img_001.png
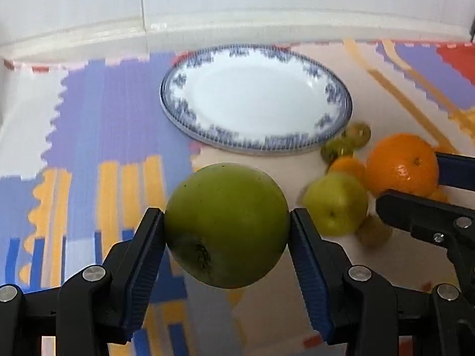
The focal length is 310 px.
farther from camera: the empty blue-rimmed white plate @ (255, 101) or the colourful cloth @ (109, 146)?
The empty blue-rimmed white plate sits farther back.
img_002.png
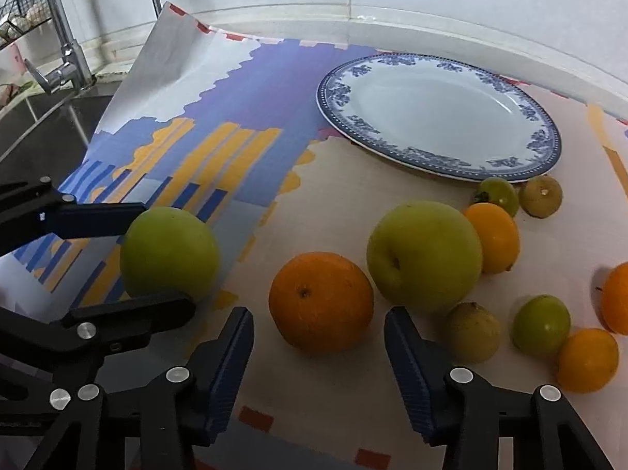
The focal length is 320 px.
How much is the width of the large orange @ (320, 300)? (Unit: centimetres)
About 4.0 centimeters across.
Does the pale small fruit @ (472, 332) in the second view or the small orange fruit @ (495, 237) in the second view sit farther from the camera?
The small orange fruit is the farther one.
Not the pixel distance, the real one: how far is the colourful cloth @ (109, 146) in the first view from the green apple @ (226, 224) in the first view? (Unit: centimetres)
roughly 22.2 centimeters
